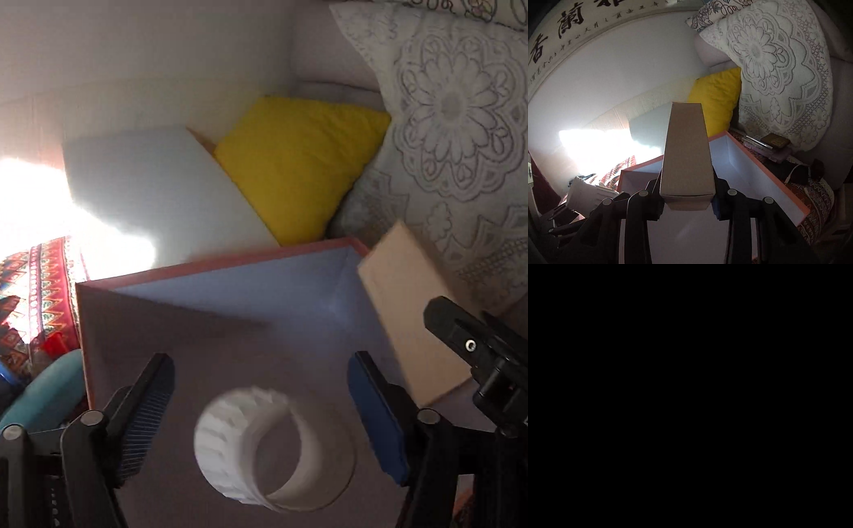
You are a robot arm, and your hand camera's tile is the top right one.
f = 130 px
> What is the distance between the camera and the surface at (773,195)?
16.8 cm
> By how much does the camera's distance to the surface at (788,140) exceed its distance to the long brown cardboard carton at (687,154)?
22.9 cm
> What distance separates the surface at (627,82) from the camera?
62.7 cm
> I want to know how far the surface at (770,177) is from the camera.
17.4 cm
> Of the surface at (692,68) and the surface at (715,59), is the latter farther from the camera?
no
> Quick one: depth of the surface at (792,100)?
26.1 cm
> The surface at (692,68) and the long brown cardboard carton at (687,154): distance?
77.3 cm
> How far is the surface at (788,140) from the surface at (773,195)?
26.9 cm
